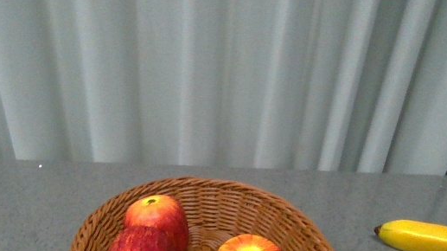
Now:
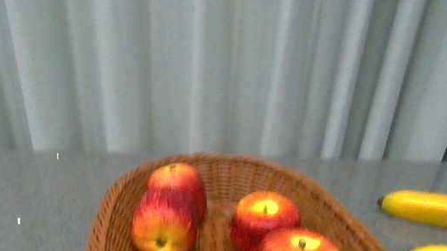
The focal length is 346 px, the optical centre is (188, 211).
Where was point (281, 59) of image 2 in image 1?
[277, 66]
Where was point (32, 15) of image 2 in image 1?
[8, 17]
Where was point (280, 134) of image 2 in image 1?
[275, 145]
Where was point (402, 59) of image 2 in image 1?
[407, 68]
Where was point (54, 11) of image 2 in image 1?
[33, 13]
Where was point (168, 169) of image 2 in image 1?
[146, 203]
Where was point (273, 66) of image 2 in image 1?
[268, 73]
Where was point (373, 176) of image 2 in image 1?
[372, 193]
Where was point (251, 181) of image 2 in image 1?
[238, 209]
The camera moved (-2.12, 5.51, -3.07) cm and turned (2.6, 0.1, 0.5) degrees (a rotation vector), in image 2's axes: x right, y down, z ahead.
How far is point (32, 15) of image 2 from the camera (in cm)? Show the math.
In image 1: (8, 17)
Lens distortion: small
Without the rotation = (8, 17) rotated by (-2.6, -0.1, -0.5) degrees = (10, 39)
Shift in y = 39 - 15 = 24 px
Pixels from centre = 39 - 211 = -172 px
Depth = (focal length × move down - pixels from centre × move ahead) / shift = (346 × 5.51 - (-172) × (-3.07)) / 24 = (1906.46 - 528.04) / 24 = 1378.42 / 24 = 57.4 cm
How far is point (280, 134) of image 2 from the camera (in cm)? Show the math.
In image 1: (275, 145)
Lens distortion: small
Without the rotation = (275, 145) rotated by (-2.6, -0.1, -0.5) degrees = (273, 160)
Shift in y = 160 - 134 = 26 px
Pixels from centre = 160 - 211 = -51 px
Depth = (focal length × move down - pixels from centre × move ahead) / shift = (346 × 5.51 - (-51) × (-3.07)) / 26 = (1906.46 - 156.57) / 26 = 1749.89 / 26 = 67.3 cm
